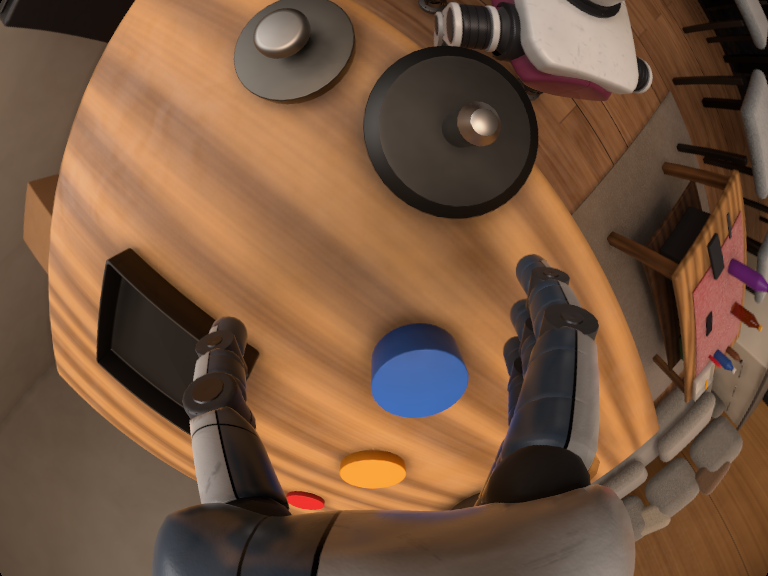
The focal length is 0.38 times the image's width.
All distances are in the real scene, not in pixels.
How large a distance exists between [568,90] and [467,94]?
495mm

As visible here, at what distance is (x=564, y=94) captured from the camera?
0.416 meters

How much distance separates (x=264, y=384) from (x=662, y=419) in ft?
9.942

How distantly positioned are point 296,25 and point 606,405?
1.463ft

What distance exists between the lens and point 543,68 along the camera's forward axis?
0.322 metres

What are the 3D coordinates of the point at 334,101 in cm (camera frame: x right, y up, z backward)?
(-2.7, 10.2, -13.4)

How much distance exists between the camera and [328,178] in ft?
0.501

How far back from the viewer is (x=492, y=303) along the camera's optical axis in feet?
0.626

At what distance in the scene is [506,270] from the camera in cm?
18.0

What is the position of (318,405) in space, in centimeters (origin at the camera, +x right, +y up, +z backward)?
(-5.6, -10.1, -23.0)

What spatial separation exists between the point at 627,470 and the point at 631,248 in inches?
85.37

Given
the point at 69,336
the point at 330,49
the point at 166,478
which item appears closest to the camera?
the point at 330,49

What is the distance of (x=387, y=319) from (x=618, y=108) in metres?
1.352

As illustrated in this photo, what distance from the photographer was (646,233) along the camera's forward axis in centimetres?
96.8

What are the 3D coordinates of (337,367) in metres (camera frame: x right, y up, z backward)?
(-0.035, -0.060, -0.211)

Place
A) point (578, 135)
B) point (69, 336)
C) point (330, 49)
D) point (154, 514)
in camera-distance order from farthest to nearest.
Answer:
point (154, 514) > point (578, 135) > point (69, 336) > point (330, 49)

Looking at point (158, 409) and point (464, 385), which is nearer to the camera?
point (464, 385)

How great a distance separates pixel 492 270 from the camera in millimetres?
180

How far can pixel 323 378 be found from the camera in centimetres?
21.6

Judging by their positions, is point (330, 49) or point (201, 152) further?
point (201, 152)

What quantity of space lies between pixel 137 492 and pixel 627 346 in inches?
113.58

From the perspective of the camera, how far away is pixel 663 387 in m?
1.539
